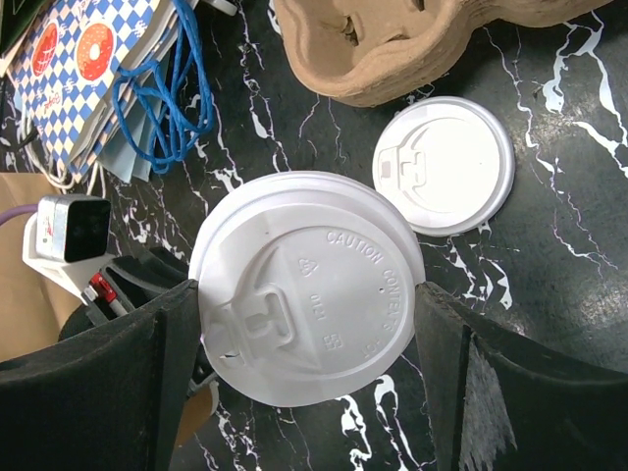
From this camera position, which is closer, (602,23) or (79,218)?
(602,23)

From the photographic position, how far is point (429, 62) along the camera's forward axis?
0.230 m

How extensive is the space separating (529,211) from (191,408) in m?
0.330

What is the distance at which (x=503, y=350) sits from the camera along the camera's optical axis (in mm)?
82

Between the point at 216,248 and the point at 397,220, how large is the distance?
6.0 centimetres

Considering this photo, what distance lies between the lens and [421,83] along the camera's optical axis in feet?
0.833

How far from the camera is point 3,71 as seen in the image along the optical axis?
411mm

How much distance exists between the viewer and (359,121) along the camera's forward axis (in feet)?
1.067

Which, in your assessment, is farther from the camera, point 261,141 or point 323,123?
point 261,141

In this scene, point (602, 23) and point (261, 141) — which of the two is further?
point (261, 141)

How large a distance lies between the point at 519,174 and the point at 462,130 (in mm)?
54

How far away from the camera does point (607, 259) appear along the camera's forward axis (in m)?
0.254

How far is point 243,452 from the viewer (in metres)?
0.412

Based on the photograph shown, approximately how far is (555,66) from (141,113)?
33.9cm

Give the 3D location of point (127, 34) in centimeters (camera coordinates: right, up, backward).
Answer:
(-14.3, 15.4, -33.0)

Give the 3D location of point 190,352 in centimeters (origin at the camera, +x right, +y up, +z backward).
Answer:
(-3.8, -3.6, -13.2)

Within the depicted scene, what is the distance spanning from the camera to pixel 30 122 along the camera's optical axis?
48.5 centimetres
